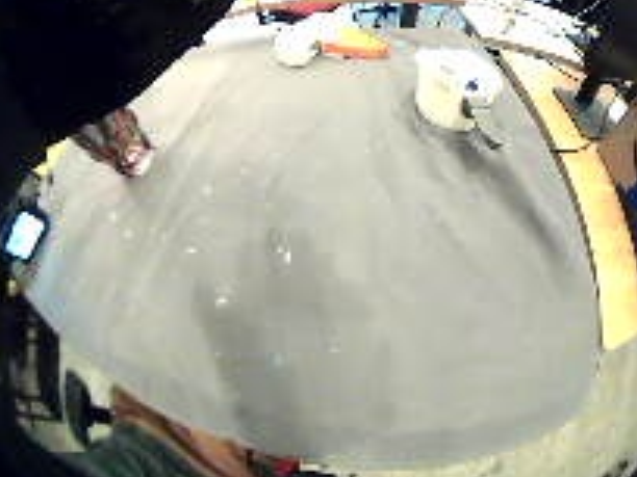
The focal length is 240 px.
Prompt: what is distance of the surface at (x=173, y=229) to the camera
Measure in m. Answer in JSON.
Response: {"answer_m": 0.301}

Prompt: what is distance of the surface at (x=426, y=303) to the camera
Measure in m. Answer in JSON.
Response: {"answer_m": 0.233}

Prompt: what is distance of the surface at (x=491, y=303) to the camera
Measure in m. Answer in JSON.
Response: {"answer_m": 0.224}

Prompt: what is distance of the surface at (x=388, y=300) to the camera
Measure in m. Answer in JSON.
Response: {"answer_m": 0.242}

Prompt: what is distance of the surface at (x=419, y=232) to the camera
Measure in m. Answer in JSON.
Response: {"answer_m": 0.261}

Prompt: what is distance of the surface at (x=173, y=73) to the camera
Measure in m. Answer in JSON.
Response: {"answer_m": 0.485}

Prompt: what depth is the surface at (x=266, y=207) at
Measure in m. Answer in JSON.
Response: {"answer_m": 0.295}

